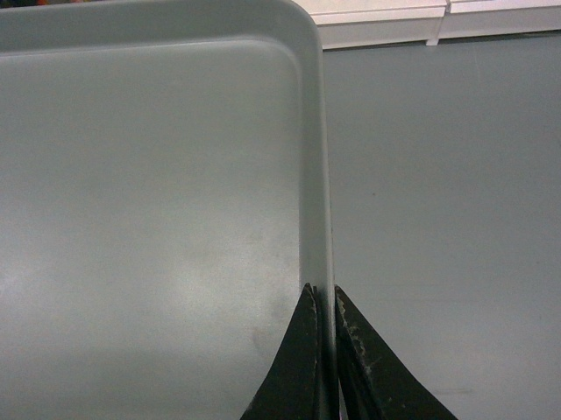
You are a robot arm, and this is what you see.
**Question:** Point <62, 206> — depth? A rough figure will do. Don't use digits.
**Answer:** Twelve centimetres.

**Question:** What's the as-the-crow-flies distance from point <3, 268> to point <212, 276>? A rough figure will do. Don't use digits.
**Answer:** Seven centimetres.

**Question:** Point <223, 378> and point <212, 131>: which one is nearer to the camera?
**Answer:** Point <223, 378>.

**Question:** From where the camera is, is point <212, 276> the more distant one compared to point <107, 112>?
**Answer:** No.

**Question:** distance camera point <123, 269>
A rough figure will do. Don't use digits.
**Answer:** Eleven centimetres.

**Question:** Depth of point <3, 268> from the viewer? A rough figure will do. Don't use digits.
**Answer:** Twelve centimetres.

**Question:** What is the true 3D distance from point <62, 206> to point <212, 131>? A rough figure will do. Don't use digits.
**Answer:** Six centimetres.

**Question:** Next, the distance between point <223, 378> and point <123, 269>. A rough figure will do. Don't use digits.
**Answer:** Five centimetres.

